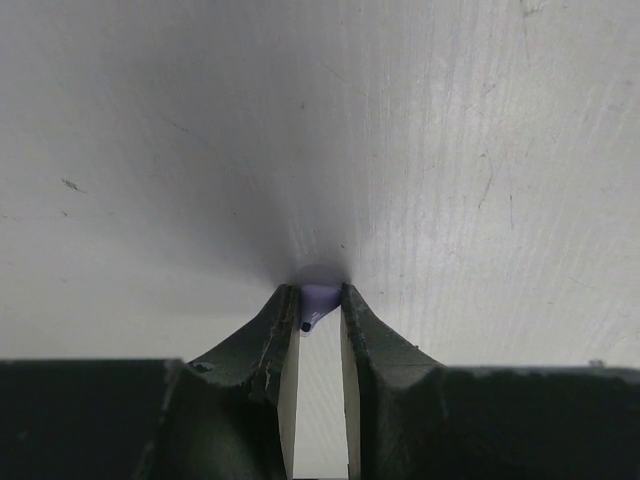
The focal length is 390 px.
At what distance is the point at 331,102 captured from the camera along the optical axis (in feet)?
0.333

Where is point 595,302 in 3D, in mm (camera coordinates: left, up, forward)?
(-107, -23, 151)

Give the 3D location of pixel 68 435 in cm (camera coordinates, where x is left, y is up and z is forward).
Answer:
(1.9, -1.5, 3.0)

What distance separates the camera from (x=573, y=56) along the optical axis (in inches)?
3.61

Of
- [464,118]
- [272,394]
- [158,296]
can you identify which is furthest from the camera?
[158,296]

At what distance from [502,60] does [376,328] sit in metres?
0.071

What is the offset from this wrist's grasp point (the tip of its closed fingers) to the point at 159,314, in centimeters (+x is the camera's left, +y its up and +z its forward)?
(6.8, -1.2, 1.6)

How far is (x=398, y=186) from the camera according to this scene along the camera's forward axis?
0.388ft

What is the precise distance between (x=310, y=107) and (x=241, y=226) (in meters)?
0.047

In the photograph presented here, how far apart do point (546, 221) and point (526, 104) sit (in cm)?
4.3

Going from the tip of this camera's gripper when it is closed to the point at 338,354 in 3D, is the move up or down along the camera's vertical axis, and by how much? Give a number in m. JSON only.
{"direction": "down", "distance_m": 0.033}

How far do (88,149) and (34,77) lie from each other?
2.1 centimetres

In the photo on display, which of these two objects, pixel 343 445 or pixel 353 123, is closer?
pixel 353 123

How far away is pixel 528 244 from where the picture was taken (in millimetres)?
132

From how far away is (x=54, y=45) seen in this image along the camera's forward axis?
9.4 centimetres

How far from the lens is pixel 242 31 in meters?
0.091

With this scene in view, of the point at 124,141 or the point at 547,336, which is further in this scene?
the point at 547,336

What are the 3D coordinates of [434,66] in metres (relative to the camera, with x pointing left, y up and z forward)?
(-0.028, 0.043, 0.094)

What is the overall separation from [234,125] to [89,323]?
0.401 feet

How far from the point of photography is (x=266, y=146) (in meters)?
0.111

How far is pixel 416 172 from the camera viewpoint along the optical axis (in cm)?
11.5

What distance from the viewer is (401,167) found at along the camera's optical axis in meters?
0.114

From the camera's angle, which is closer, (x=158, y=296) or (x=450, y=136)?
(x=450, y=136)

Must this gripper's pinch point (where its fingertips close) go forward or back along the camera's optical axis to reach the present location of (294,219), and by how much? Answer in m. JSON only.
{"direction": "back", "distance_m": 0.021}

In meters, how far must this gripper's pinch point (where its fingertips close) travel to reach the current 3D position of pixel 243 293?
0.031

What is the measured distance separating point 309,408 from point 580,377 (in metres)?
0.205

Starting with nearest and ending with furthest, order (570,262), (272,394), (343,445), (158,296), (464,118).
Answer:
(272,394)
(464,118)
(570,262)
(158,296)
(343,445)
